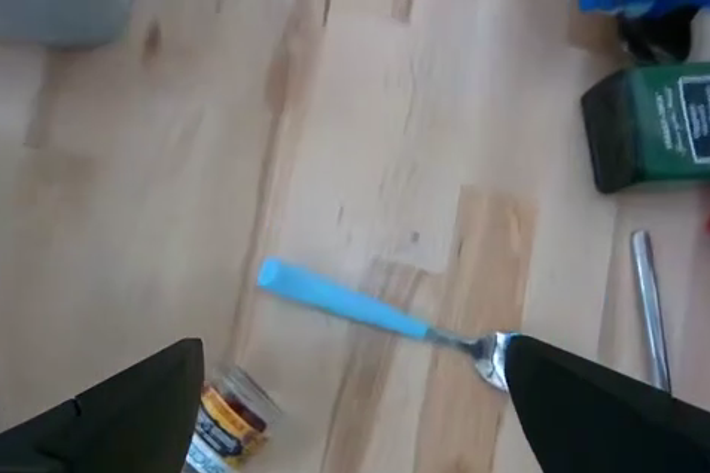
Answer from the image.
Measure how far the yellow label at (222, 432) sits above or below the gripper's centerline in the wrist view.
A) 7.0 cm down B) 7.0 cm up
A)
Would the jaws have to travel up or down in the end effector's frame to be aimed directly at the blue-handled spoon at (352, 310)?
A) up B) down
B)
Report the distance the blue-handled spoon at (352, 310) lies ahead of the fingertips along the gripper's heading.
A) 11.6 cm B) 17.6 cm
A)
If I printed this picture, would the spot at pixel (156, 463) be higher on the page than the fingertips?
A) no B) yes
A)
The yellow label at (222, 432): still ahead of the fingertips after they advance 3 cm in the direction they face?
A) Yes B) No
A)
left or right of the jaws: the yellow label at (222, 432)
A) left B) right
A)
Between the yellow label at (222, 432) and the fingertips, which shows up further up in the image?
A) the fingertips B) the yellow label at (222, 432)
A)
